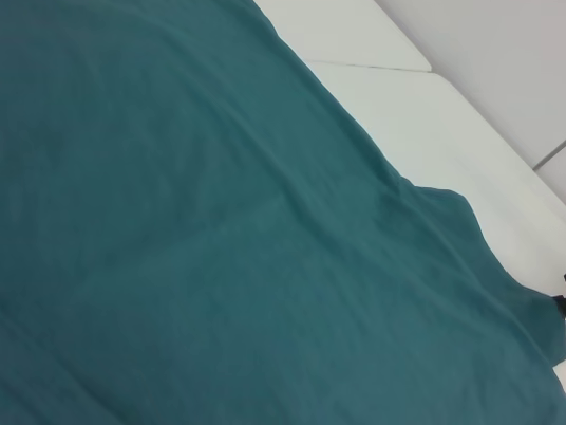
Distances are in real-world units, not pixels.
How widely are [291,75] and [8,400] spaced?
39.9 cm

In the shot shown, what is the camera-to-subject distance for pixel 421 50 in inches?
34.43

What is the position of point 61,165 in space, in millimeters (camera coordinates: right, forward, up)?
(-117, 337, 25)

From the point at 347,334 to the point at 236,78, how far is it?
0.759 feet

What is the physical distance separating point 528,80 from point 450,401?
520 mm

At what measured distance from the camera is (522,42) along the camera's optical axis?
79.2cm

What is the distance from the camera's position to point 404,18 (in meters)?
0.88

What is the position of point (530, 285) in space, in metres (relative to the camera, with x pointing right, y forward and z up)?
(0.219, 0.583, -0.065)

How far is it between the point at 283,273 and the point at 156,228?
0.08 m

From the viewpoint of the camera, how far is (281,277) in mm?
383

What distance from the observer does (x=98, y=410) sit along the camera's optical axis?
0.26 meters

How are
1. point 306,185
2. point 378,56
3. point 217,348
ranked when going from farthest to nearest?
1. point 378,56
2. point 306,185
3. point 217,348

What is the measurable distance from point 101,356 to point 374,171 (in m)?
0.32

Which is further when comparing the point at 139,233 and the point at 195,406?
the point at 139,233

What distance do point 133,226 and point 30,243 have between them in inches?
2.32

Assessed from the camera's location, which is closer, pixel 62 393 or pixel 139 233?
pixel 62 393

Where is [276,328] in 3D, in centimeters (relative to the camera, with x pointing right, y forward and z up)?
(-0.4, 35.2, -6.3)

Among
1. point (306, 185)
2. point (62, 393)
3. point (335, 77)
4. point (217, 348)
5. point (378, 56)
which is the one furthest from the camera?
point (378, 56)

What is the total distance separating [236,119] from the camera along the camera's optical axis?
469 mm

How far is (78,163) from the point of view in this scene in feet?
1.13

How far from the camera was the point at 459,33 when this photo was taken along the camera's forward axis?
2.750ft

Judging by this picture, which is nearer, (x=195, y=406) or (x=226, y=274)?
(x=195, y=406)

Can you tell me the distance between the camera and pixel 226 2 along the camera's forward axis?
58.7 cm
